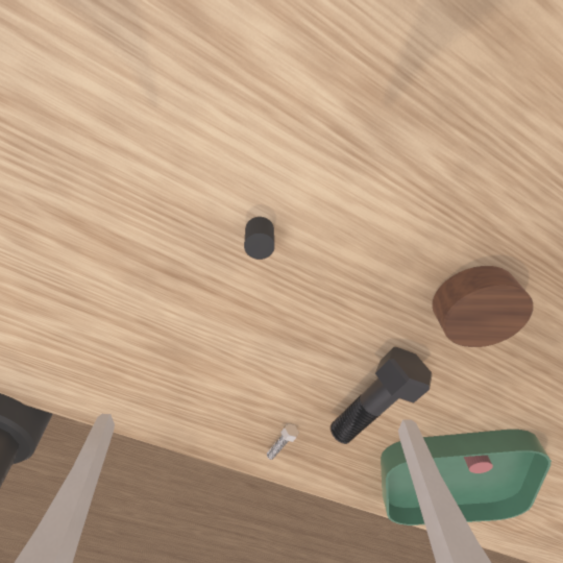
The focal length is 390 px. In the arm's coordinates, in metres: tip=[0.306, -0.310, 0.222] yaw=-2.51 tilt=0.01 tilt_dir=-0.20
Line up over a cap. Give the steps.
Cap: pixel (259, 238)
Where the gripper would land: (258, 214)
Gap right in the image: about 0.001 m
Gap up in the image: about -0.004 m
Image right, in the arm's axes = (cos(yaw), sin(yaw)) = (cos(-2.51), sin(-2.51)) = (-0.807, -0.590)
Image up, in the arm's axes = (-sin(yaw), cos(yaw)) = (0.590, -0.807)
Move = gap right * image right + gap up * image up = 0.001 * (-0.807, -0.590) + (-0.004) * (0.590, -0.807) = (-0.003, 0.003) m
Target = tip + move = (0.306, -0.310) + (-0.003, 0.003) = (0.303, -0.307) m
Length of the move = sqrt((-0.003)^2 + 0.003^2) = 0.004 m
Lined up to begin with (within 0.02 m)? 0.004 < 0.02, so yes
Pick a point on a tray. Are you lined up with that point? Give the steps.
Tray: pixel (467, 488)
Where the gripper would land: (258, 214)
Gap right in the image: about 0.211 m
Gap up in the image: about -0.302 m
Image right, in the arm's axes = (cos(yaw), sin(yaw)) = (cos(-2.51), sin(-2.51)) = (-0.807, -0.590)
Image up, in the arm's axes = (-sin(yaw), cos(yaw)) = (0.590, -0.807)
Move = gap right * image right + gap up * image up = 0.211 * (-0.807, -0.590) + (-0.302) * (0.590, -0.807) = (-0.348, 0.119) m
Target = tip + move = (0.306, -0.310) + (-0.348, 0.119) = (-0.042, -0.191) m
Length of the move = sqrt((-0.348)^2 + 0.119^2) = 0.368 m
Lined up (within 0.02 m)? 0.368 >= 0.02, so no
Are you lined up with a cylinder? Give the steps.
Cylinder: pixel (482, 307)
Where the gripper would land: (258, 214)
Gap right in the image: about 0.128 m
Gap up in the image: about -0.047 m
Image right, in the arm's axes = (cos(yaw), sin(yaw)) = (cos(-2.51), sin(-2.51)) = (-0.807, -0.590)
Image up, in the arm's axes = (-sin(yaw), cos(yaw)) = (0.590, -0.807)
Move = gap right * image right + gap up * image up = 0.128 * (-0.807, -0.590) + (-0.047) * (0.590, -0.807) = (-0.131, -0.038) m
Target = tip + move = (0.306, -0.310) + (-0.131, -0.038) = (0.175, -0.348) m
Length of the move = sqrt((-0.131)^2 + (-0.038)^2) = 0.136 m
Lined up (within 0.02 m)? 0.136 >= 0.02, so no
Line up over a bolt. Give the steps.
Bolt: pixel (390, 386)
Where the gripper would land: (258, 214)
Gap right in the image: about 0.088 m
Gap up in the image: about -0.113 m
Image right, in the arm's axes = (cos(yaw), sin(yaw)) = (cos(-2.51), sin(-2.51)) = (-0.807, -0.590)
Image up, in the arm's axes = (-sin(yaw), cos(yaw)) = (0.590, -0.807)
Move = gap right * image right + gap up * image up = 0.088 * (-0.807, -0.590) + (-0.113) * (0.590, -0.807) = (-0.138, 0.039) m
Target = tip + move = (0.306, -0.310) + (-0.138, 0.039) = (0.168, -0.271) m
Length of the move = sqrt((-0.138)^2 + 0.039^2) = 0.143 m
Lined up to begin with (within 0.02 m)? 0.143 >= 0.02, so no
